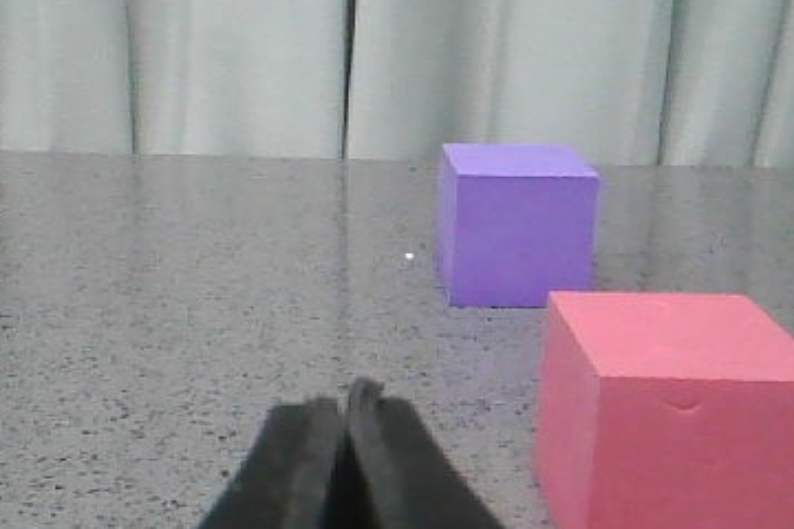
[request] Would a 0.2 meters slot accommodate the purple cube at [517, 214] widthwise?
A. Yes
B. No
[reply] A
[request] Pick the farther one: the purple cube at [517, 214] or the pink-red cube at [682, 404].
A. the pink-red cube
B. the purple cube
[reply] B
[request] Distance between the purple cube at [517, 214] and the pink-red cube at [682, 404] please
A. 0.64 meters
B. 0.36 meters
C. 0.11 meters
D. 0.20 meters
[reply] D
